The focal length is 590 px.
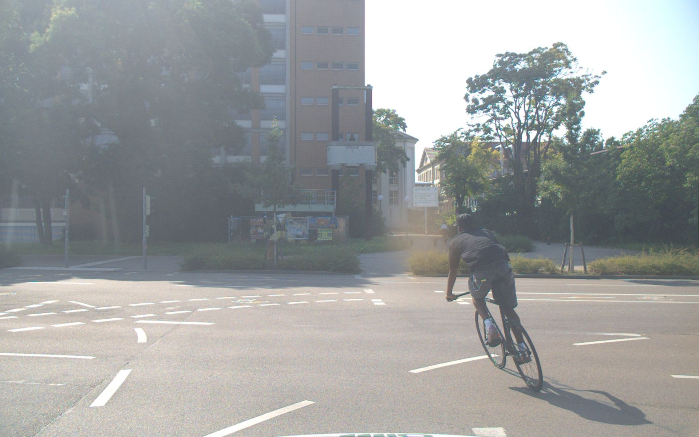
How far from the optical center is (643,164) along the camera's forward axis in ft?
95.5

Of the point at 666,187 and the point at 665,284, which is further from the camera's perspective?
the point at 666,187

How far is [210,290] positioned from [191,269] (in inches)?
377

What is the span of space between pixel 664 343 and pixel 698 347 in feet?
1.51

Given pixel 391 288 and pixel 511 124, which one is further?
pixel 511 124

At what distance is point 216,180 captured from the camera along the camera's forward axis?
121 feet

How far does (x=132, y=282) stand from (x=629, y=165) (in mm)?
23970

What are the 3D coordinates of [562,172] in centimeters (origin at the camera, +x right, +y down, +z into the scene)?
(813, -157, 2302)

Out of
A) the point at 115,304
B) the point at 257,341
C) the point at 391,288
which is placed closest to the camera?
the point at 257,341

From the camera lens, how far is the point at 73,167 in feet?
113

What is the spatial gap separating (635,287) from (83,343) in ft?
50.9

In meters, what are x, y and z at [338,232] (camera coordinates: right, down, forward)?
(-1.00, 1.05, 35.88)

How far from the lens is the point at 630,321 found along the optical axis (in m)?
10.3

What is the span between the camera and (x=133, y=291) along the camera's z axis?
621 inches

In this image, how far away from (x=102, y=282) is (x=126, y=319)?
9.46 metres

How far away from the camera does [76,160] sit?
107ft

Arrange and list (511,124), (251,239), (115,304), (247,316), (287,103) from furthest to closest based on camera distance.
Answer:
(287,103)
(511,124)
(251,239)
(115,304)
(247,316)

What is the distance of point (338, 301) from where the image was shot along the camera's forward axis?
44.5 feet

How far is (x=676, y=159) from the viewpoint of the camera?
27887mm

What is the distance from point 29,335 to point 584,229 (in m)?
37.0

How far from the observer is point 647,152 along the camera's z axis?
97.2 ft

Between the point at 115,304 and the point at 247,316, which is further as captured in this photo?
the point at 115,304

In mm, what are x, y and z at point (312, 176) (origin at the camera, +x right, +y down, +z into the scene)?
(-4565, -3921, 62783)
